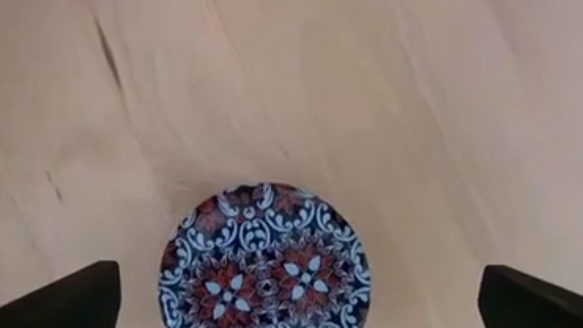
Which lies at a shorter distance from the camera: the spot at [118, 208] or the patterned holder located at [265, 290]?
the patterned holder located at [265, 290]

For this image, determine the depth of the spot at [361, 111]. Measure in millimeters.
194mm

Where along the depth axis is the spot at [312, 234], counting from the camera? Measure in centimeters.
14.8cm

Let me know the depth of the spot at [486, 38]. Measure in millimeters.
203mm

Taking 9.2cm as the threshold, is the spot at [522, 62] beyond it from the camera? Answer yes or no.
yes

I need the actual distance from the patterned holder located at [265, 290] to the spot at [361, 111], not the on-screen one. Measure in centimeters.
8.2cm

